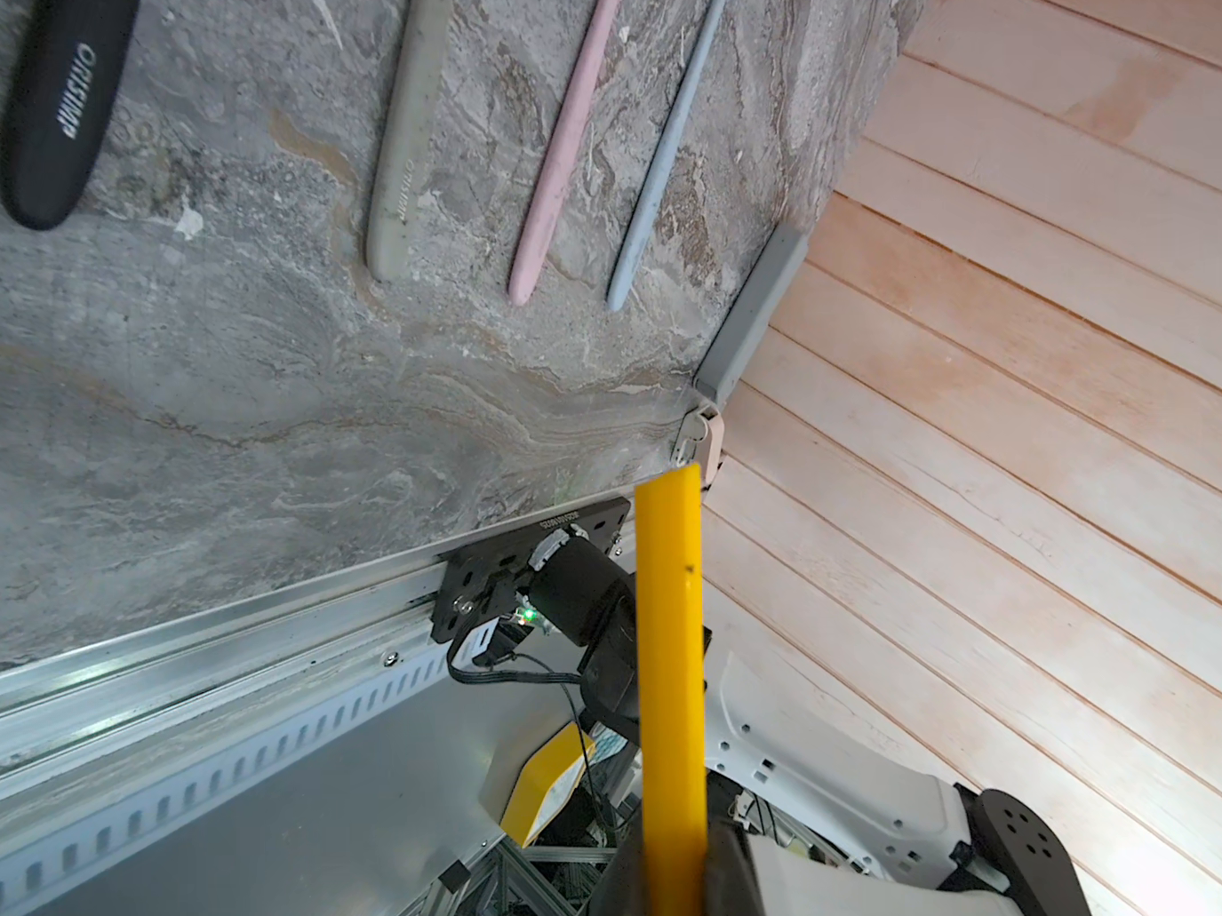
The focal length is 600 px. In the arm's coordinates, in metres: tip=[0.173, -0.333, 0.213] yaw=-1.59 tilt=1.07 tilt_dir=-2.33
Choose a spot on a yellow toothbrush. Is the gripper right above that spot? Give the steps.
Yellow toothbrush: at (669, 665)
Where the gripper would land: (45, 296)
Offset right in the picture ≈ 0.018 m
Offset up in the picture ≈ 0.022 m (as if seen from straight overhead; perspective puts the point's pixel below the landing spot)
Picture right, in the arm's axes = (cos(yaw), sin(yaw)) = (cos(-1.59), sin(-1.59)) = (-0.019, -1.000)
Picture up, in the arm's axes = (-sin(yaw), cos(yaw)) = (1.000, -0.019)
Move = offset right × picture right + offset up × picture up = 0.018 × (-0.019, -1.000) + 0.022 × (1.000, -0.019) = (0.022, -0.018) m
Target = tip + move = (0.173, -0.333) + (0.022, -0.018) = (0.195, -0.351) m
Distance to move = √(0.022² + (-0.018)²) = 0.028 m
Lined up (within 0.02 m)? 0.028 ≥ 0.02, so no
